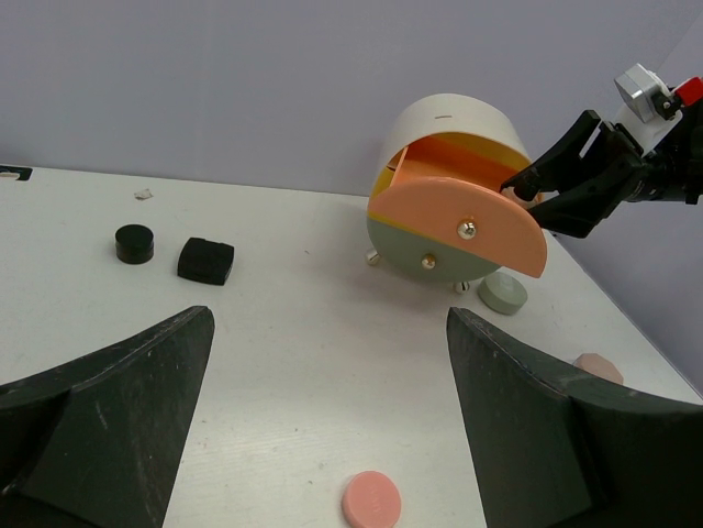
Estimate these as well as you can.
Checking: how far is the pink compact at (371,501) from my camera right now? 40.9cm
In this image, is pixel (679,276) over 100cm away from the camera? no
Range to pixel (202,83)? 62.4cm
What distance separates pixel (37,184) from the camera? 61.7cm
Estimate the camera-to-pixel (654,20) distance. 74.1cm
